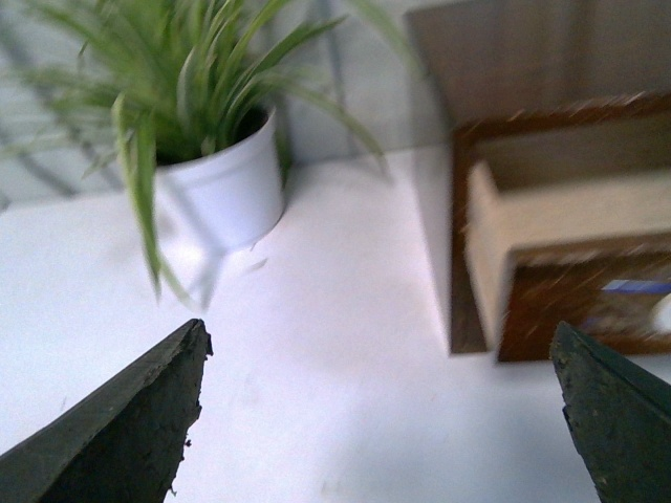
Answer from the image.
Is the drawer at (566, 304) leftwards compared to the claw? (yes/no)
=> No.
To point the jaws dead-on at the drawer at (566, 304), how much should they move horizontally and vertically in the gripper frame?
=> Right 10 centimetres and down 5 centimetres.
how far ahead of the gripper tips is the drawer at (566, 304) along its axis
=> 8 centimetres.
